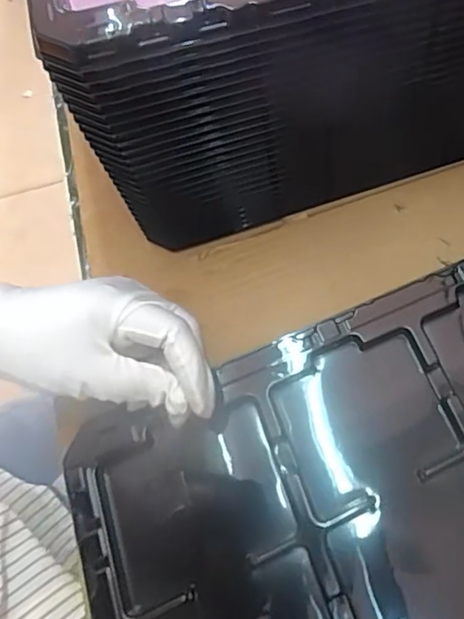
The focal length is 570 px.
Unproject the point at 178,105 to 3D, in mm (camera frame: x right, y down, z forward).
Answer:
(-28, -108, 295)

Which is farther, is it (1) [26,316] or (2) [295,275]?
(2) [295,275]

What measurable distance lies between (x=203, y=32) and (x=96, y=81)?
55 millimetres

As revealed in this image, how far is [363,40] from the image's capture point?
28.1 cm

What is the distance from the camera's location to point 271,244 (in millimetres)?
421

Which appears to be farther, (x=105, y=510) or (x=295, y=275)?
(x=295, y=275)

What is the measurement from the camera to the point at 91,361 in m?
0.340

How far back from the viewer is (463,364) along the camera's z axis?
366mm

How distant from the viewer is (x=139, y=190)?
0.362 metres

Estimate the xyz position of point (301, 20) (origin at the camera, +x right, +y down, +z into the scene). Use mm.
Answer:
(33, -142, 257)

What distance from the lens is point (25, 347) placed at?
0.349 meters

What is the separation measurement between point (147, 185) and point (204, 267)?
0.285 ft

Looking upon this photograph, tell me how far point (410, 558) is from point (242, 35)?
48.4 centimetres

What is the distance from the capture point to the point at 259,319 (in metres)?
0.409

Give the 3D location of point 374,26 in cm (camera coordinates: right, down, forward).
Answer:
(7.4, -14.9, 27.2)

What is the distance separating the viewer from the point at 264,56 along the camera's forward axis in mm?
274

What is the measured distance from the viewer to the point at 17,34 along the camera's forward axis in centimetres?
151.8

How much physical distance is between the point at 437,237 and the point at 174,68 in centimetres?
23.2

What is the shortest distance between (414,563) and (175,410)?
1.085 feet

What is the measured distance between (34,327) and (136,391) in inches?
2.63
